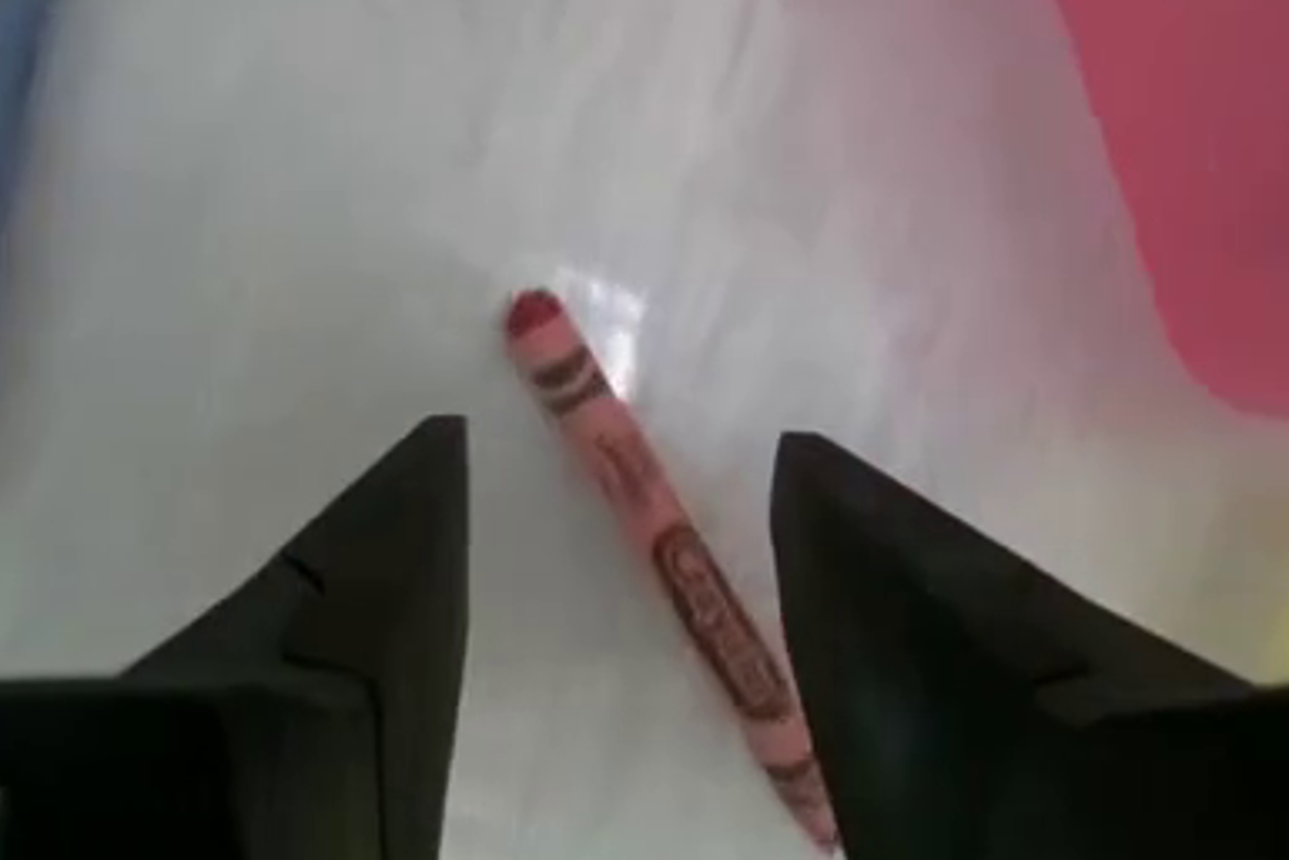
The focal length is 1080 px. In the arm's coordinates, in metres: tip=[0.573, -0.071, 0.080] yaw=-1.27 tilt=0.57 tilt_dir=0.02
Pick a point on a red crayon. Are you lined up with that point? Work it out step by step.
Red crayon: pixel (564, 373)
Where the gripper would land: (548, 483)
Offset right in the picture ~ 0.001 m
Offset up in the picture ~ 0.014 m
Picture right, in the arm's axes = (cos(yaw), sin(yaw)) = (cos(-1.27), sin(-1.27)) = (0.296, -0.955)
Picture up, in the arm's axes = (-sin(yaw), cos(yaw)) = (0.955, 0.296)
Move = offset right * picture right + offset up * picture up = 0.001 * (0.296, -0.955) + 0.014 * (0.955, 0.296) = (0.014, 0.003) m
Goal = tip + move = (0.573, -0.071) + (0.014, 0.003) = (0.587, -0.068) m
Distance to move = sqrt(0.014**2 + 0.003**2) = 0.014 m
Lined up (within 0.02 m)? 0.014 < 0.02, so yes
